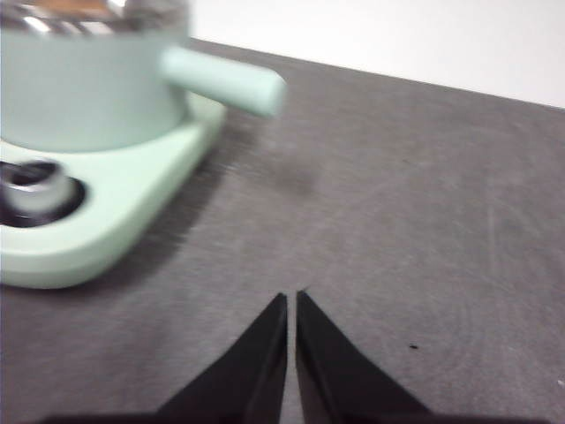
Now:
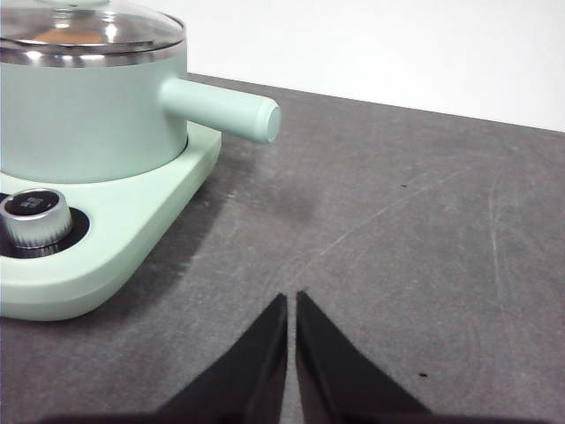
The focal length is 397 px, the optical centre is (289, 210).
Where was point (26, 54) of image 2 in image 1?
[25, 20]
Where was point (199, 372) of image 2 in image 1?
[196, 340]
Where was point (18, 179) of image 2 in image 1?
[18, 147]
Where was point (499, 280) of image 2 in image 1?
[493, 257]
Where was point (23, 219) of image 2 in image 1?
[23, 188]
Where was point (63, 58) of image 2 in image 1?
[59, 25]
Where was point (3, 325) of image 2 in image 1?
[6, 291]
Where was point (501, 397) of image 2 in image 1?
[489, 370]
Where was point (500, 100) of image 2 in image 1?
[508, 74]
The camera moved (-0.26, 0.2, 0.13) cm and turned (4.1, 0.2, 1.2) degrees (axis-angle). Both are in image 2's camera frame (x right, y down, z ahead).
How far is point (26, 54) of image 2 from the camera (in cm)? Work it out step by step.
Match in image 1: (25, 20)
Lens distortion: small
Without the rotation = (25, 20) rotated by (-4.1, -0.2, -1.2) degrees = (28, 59)
Disparity in y = 59 − 54 = 5 px, too small to triangulate
Depth ≈ 22.9 cm
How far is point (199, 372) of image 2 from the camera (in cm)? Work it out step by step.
Match in image 1: (196, 340)
Lens distortion: small
Without the rotation = (196, 340) rotated by (-4.1, -0.2, -1.2) degrees = (195, 374)
Disparity in x = 195 − 199 = -4 px, too small to triangulate
Depth ≈ 23.0 cm
